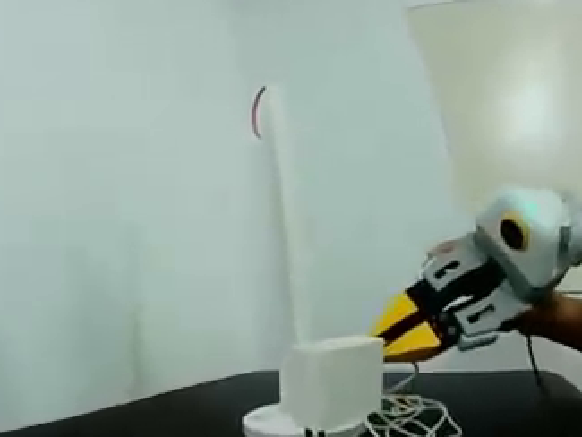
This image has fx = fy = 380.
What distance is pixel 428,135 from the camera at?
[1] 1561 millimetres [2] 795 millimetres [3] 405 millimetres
2
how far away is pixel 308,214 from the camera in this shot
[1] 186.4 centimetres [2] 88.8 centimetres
2
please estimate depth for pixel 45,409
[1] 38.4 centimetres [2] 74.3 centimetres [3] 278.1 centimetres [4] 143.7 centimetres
1
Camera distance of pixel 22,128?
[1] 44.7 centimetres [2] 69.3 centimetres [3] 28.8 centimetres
1
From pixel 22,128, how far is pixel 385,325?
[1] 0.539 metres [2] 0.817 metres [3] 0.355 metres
1
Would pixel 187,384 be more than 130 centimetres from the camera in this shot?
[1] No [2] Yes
1
